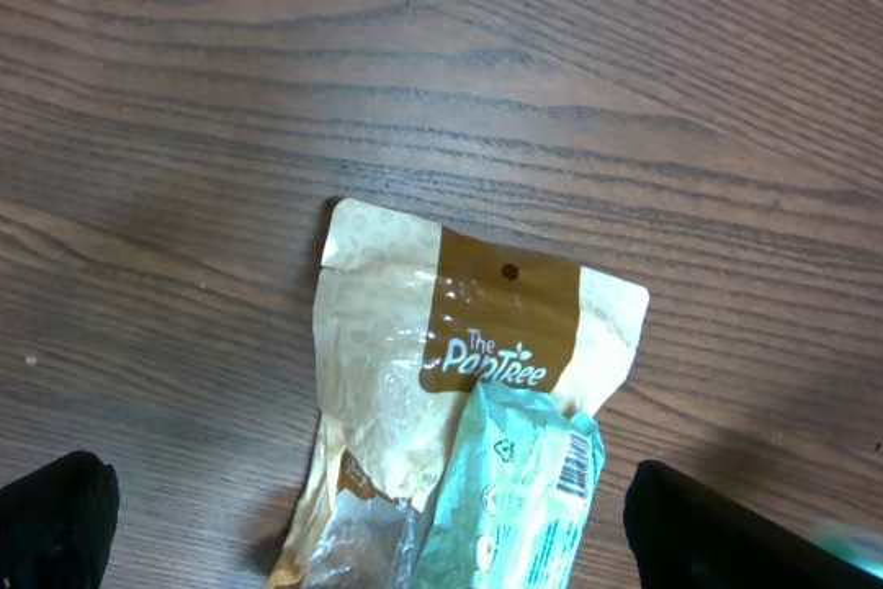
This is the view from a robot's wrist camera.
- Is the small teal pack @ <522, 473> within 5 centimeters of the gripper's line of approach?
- no
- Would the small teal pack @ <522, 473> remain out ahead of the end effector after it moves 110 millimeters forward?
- no
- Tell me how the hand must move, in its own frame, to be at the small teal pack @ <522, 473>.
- right by 5.9 centimeters, down by 7.6 centimeters, forward by 8.0 centimeters
